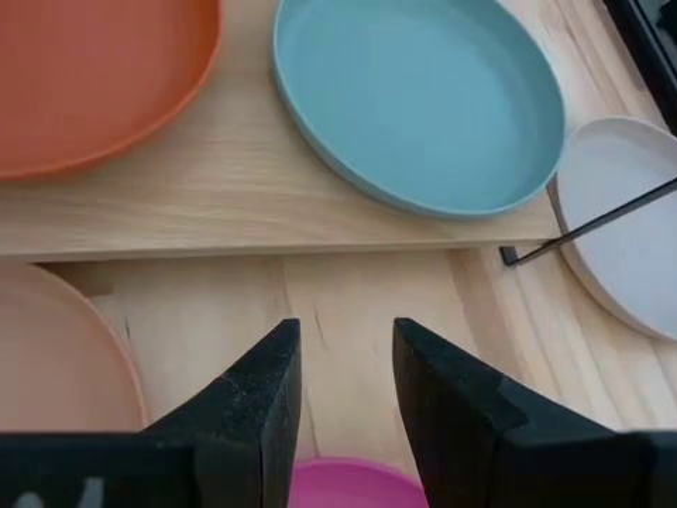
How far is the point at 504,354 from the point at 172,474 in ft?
0.942

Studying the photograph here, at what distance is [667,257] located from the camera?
1.216 feet

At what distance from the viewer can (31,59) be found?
0.215 m

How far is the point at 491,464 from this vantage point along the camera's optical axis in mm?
64

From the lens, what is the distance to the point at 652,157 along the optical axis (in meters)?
0.404

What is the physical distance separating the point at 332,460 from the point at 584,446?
0.204 metres

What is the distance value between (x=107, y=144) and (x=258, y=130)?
76 mm

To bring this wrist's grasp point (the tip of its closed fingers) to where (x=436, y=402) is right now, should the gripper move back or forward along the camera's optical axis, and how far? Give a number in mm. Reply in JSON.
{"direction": "back", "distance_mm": 28}

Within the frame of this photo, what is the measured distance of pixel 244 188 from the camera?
228 millimetres

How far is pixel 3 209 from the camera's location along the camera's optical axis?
0.616 feet

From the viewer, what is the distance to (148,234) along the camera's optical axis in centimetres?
20.5

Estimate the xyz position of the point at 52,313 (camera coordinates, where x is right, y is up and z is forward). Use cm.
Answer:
(-14.1, -2.9, 21.5)

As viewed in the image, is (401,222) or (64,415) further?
(401,222)

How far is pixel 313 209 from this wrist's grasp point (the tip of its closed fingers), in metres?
0.135

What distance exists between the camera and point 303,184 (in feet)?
0.788

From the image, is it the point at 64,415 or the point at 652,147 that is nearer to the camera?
the point at 64,415

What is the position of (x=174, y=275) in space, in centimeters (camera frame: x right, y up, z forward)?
(-9.0, -1.2, 24.4)

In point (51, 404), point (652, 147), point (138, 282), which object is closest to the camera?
point (51, 404)

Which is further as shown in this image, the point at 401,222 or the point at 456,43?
the point at 456,43

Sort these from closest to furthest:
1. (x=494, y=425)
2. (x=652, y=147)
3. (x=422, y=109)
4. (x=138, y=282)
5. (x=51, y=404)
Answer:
(x=494, y=425) → (x=51, y=404) → (x=138, y=282) → (x=422, y=109) → (x=652, y=147)

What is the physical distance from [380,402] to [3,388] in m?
0.186

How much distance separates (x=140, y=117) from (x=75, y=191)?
4.9 centimetres

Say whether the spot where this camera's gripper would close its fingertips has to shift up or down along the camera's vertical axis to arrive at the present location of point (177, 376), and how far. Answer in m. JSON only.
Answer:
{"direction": "down", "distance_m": 0.043}

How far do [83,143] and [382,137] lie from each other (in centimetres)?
15.7

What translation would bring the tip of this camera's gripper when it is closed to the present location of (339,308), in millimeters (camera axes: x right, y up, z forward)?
(-4, -13, 159)

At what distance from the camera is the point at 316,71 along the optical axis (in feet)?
0.881

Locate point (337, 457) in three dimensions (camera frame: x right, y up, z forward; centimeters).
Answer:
(-0.1, -10.3, 23.1)
